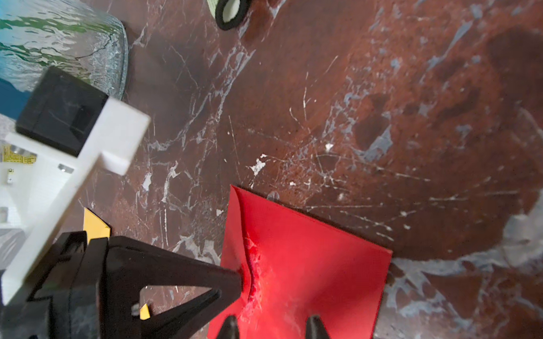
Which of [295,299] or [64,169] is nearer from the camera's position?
[64,169]

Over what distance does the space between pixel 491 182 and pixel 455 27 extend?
0.059 m

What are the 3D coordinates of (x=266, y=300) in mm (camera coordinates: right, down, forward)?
(-3, 75, 165)

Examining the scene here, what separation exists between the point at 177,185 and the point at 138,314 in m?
0.120

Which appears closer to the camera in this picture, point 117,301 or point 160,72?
point 117,301

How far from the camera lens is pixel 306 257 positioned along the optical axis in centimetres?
14.8

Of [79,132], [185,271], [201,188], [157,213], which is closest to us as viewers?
[79,132]

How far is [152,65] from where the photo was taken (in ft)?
0.913

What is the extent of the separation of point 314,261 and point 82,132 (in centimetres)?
12.6

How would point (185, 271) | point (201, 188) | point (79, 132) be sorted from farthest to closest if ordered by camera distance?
point (201, 188) → point (185, 271) → point (79, 132)

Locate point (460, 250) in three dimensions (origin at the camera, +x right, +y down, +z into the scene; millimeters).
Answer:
(73, 29, 105)

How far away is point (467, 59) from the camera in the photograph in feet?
0.348

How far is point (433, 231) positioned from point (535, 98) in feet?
0.181

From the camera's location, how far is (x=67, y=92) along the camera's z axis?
118mm

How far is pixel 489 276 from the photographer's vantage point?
0.324 feet

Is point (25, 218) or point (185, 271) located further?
point (185, 271)

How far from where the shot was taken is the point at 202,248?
211 millimetres

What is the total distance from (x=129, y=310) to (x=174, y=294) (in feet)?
0.377

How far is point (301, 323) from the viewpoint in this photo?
148mm

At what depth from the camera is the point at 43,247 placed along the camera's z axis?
11.2 centimetres

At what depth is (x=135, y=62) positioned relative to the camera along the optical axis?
0.304m

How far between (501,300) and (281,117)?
0.127 meters

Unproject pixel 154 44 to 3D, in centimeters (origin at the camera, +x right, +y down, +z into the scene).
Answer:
(-11.9, -11.8, 27.6)
